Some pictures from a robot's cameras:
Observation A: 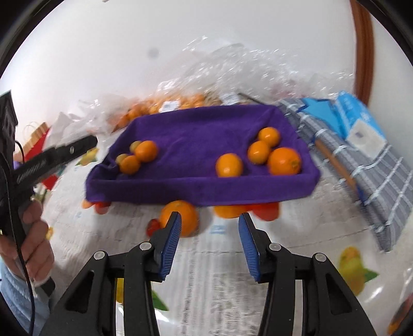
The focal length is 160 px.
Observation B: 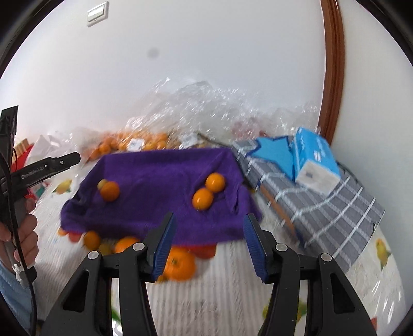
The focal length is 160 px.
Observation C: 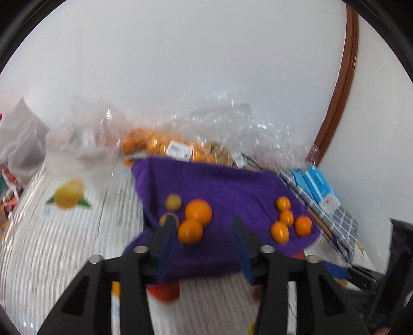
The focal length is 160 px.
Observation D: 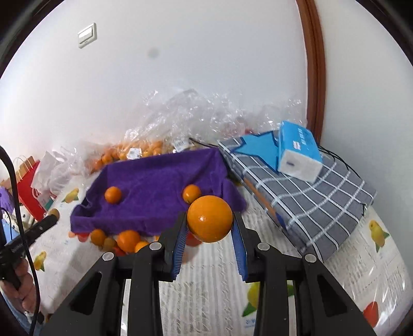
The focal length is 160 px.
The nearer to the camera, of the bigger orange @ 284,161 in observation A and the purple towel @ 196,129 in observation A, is the bigger orange.
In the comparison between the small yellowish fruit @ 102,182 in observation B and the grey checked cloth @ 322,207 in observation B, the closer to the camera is the grey checked cloth.
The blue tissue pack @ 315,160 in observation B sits 23.4 cm from the camera.
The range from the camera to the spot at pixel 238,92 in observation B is 42.7 cm.
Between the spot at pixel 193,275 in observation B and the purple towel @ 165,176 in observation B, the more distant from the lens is the purple towel @ 165,176 in observation B.
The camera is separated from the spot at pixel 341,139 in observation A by 19.7 cm.
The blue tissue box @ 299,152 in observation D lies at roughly 25.8 cm from the camera.
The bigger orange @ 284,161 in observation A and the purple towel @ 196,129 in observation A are 19.7 cm apart.
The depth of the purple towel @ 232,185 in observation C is 34.7 cm.
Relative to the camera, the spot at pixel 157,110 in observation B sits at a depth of 43.4 cm.
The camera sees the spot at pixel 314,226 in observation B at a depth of 17.9 cm.
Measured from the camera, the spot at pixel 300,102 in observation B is 44.5 cm away.
